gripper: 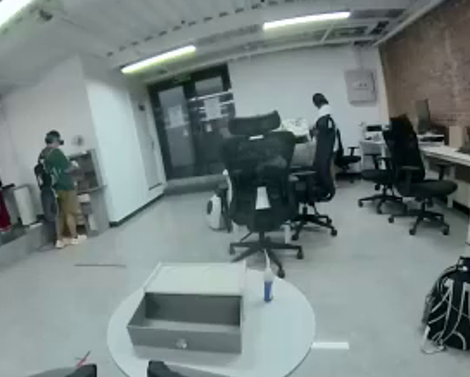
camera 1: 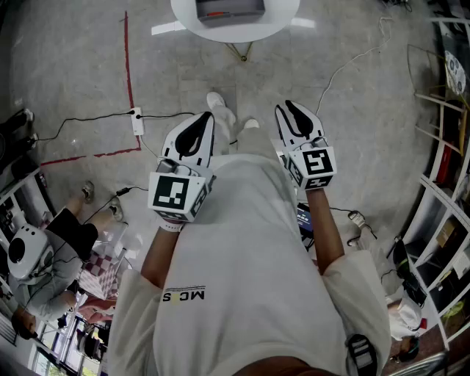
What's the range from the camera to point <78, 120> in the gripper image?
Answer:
3.38 m.
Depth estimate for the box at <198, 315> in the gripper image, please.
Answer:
0.57 m.
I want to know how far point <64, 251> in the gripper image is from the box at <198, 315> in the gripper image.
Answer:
3.10 m.
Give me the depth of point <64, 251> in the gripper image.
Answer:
2.81 m.
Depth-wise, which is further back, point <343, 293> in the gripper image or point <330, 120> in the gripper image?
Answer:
Point <330, 120> in the gripper image.
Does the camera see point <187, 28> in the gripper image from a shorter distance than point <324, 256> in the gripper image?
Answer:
No.
